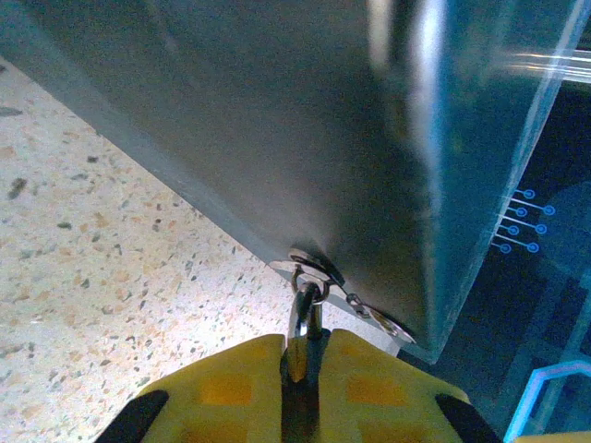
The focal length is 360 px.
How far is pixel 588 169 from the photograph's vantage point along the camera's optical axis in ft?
2.062

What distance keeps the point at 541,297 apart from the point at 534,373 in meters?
0.127

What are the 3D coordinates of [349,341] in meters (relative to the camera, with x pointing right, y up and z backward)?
(0.013, -0.028, -0.084)

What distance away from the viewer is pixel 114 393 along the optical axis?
10.9 centimetres

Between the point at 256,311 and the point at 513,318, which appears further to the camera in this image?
the point at 513,318

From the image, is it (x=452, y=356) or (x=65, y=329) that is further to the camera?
(x=452, y=356)

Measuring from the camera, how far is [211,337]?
0.463 feet

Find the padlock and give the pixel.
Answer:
(298, 325)

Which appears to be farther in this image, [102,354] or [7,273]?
[102,354]

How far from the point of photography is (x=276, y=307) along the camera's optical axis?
17.8 centimetres

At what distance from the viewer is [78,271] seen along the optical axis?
0.086 meters

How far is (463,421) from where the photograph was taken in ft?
0.178

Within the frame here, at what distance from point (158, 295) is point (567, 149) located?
779 mm

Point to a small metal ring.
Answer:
(323, 293)

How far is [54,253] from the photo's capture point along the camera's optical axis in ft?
0.261

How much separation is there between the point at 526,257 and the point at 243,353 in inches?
27.72

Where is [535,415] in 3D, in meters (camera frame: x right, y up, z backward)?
(0.391, -0.318, -0.580)

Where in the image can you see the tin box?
(276, 120)

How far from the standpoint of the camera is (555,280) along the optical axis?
0.611m

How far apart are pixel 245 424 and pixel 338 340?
0.035m
